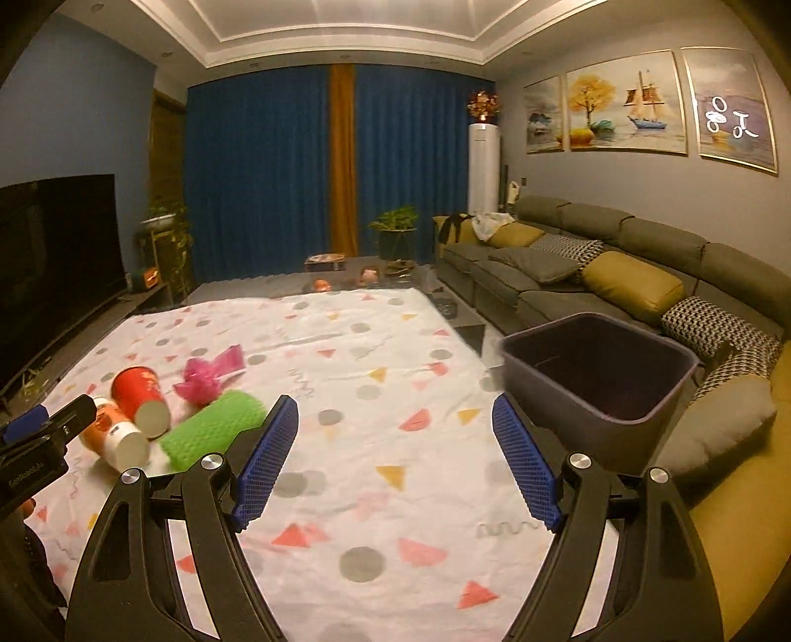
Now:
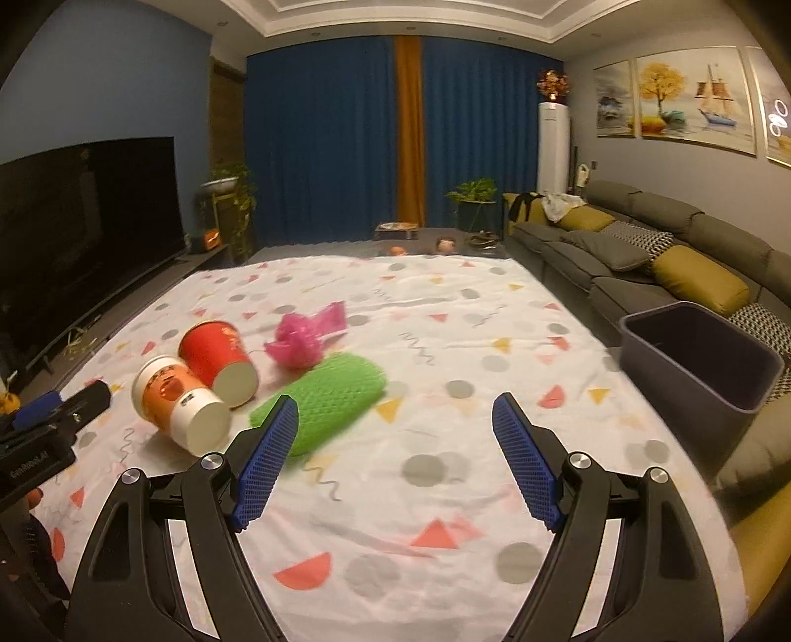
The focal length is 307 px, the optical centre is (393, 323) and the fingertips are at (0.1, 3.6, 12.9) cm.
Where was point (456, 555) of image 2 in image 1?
[307, 553]
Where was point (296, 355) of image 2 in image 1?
[198, 393]
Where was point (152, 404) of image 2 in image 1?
[90, 435]
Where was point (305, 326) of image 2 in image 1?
[204, 369]
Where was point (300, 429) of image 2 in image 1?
[193, 451]
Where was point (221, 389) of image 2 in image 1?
[140, 422]
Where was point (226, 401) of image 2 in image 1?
[144, 432]
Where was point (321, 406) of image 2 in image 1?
[209, 434]
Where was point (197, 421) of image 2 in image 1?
[122, 446]
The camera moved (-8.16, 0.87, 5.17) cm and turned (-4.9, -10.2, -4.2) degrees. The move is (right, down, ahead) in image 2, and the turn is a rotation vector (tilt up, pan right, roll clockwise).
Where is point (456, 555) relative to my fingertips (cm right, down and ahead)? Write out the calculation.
Match in image 1: (307, 553)
Lens distortion: too large to triangulate
Estimated depth ≈ 14.6 cm
Right of the camera ≈ 3.9 cm
Down from the camera ≈ 14.4 cm
Offset = (right, down, depth) - fingertips = (3.9, 14.4, 14.6) - (0.1, 3.6, 12.9) = (3.8, 10.8, 1.7) cm
Between the fingers? no
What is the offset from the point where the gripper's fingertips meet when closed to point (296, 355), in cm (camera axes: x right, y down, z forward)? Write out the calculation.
Match in image 1: (198, 393)
Lens distortion: too large to triangulate
Estimated depth ≈ 29.1 cm
Right of the camera ≈ -9.5 cm
Down from the camera ≈ 3.2 cm
Offset = (right, down, depth) - fingertips = (-9.5, 3.2, 29.1) - (0.1, 3.6, 12.9) = (-9.6, -0.4, 16.2) cm
Between the fingers? no
